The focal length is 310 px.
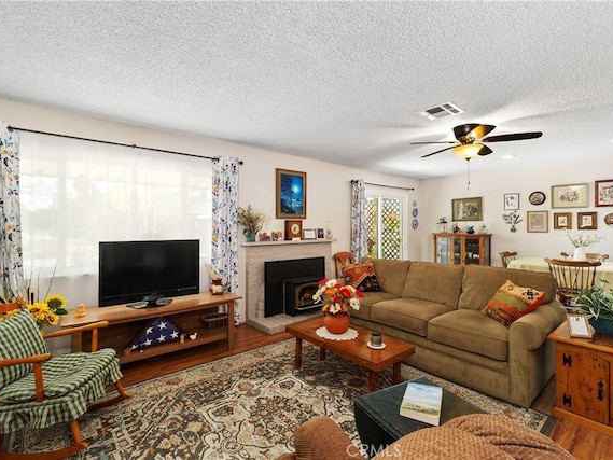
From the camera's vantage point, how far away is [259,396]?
2.45 m

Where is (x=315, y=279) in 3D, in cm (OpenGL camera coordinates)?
(13, -75, -472)

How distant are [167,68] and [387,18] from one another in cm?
152

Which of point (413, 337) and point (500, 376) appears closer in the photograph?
point (500, 376)

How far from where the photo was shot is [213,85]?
2477 millimetres

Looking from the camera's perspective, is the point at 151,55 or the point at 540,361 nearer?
the point at 151,55

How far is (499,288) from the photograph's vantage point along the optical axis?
10.3 ft

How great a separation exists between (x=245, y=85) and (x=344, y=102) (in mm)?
917

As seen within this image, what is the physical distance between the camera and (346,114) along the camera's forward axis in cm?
316

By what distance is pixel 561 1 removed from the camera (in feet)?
5.21

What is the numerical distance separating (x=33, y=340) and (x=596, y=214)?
24.5 feet

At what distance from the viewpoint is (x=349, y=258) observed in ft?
18.3

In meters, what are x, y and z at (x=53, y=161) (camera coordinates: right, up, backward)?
(-2.45, 0.67, -2.93)

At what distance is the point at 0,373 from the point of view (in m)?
1.87

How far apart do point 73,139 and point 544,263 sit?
20.6 feet

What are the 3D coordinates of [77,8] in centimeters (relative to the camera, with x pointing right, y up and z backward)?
(-120, 116, -159)

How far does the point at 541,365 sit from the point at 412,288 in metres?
1.47

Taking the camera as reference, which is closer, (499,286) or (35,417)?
(35,417)

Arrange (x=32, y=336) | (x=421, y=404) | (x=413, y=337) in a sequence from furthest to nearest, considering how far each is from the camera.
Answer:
(x=413, y=337)
(x=32, y=336)
(x=421, y=404)

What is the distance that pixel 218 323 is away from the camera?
3616 millimetres

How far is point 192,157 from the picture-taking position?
384 centimetres

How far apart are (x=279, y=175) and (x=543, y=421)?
393 centimetres

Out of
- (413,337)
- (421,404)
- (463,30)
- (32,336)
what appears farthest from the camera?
(413,337)
